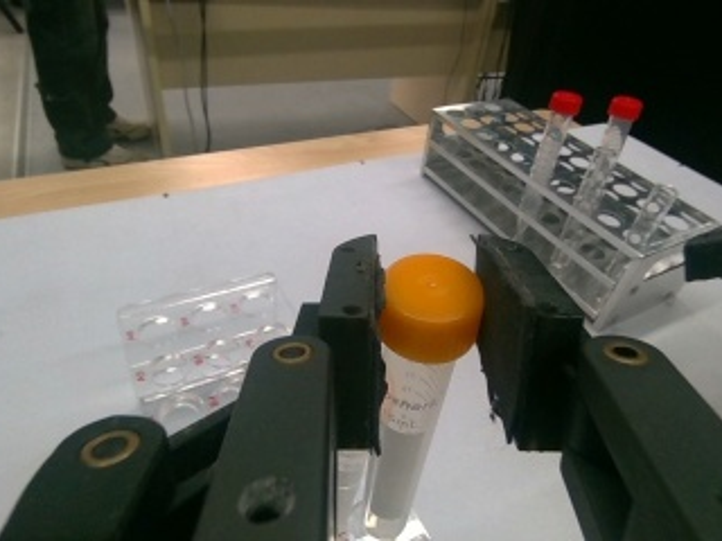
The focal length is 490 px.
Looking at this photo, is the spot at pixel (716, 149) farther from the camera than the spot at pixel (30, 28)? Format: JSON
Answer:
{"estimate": false}
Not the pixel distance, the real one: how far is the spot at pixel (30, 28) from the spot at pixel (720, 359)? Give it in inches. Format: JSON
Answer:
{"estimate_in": 68.3}
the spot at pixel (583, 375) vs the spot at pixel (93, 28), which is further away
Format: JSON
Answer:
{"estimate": "spot at pixel (93, 28)"}
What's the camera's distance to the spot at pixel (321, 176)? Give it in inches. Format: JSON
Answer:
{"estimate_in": 19.3}
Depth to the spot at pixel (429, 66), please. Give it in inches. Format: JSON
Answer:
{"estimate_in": 67.9}
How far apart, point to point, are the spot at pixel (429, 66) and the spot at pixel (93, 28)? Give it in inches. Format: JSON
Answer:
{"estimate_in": 41.6}
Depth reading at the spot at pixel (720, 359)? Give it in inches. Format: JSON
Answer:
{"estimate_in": 13.7}
